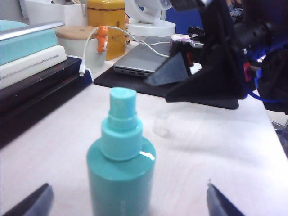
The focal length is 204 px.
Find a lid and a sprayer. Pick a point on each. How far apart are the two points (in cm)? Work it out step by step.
Lid: at (160, 124), depth: about 28.5 cm
Sprayer: at (122, 167), depth: about 12.7 cm
Offset across the image: about 3.7 cm
Depth offset = 28.5 - 12.7 = 15.8 cm
Straight-line distance = sqrt(offset across the image^2 + depth offset^2) = sqrt(3.7^2 + 15.8^2) = 16.2 cm
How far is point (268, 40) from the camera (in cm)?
25.8
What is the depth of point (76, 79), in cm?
34.2
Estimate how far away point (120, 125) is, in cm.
11.8
